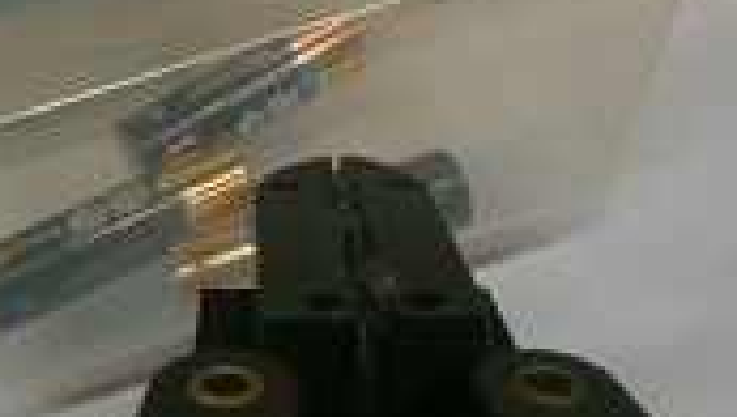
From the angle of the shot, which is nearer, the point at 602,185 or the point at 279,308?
the point at 279,308

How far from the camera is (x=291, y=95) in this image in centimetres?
10.9

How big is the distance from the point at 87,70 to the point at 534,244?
114mm

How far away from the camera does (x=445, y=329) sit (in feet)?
0.252

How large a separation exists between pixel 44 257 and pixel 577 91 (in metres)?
0.086

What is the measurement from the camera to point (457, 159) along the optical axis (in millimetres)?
149

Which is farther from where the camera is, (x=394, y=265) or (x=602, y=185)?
(x=602, y=185)

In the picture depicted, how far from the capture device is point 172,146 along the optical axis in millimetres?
115

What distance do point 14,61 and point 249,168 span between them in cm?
3.2

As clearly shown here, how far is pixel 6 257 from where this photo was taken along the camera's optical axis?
11.8cm

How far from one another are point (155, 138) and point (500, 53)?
0.163 ft

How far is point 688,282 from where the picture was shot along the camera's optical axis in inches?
7.12

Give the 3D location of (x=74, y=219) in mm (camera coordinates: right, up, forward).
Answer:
(-39, -1, 117)

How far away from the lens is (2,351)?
0.139m

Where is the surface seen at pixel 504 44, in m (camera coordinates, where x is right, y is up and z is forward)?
(0.018, 0.022, 0.130)

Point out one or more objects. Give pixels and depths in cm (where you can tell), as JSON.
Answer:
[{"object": "clear drawer", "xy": [236, 14]}, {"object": "batteries", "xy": [193, 189], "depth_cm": 12.2}]

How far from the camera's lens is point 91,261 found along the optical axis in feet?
0.417
